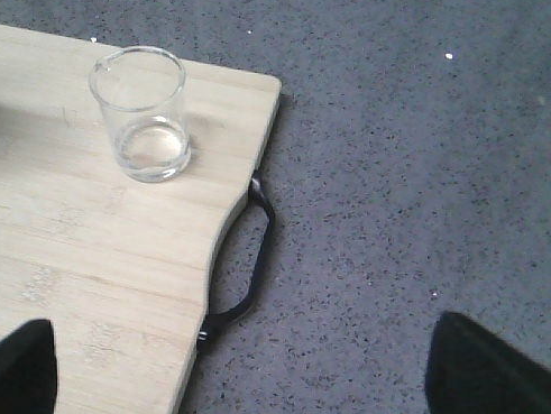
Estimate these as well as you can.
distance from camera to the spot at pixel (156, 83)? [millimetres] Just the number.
301
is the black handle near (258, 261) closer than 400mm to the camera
yes
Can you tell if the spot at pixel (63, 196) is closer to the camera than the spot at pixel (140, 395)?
no
